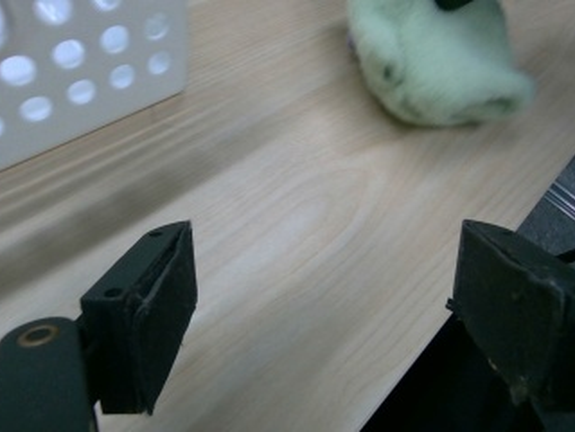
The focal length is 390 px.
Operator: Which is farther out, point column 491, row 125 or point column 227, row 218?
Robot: point column 491, row 125
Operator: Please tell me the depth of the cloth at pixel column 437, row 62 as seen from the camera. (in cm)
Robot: 16.4 cm
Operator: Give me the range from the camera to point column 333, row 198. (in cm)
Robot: 15.8 cm
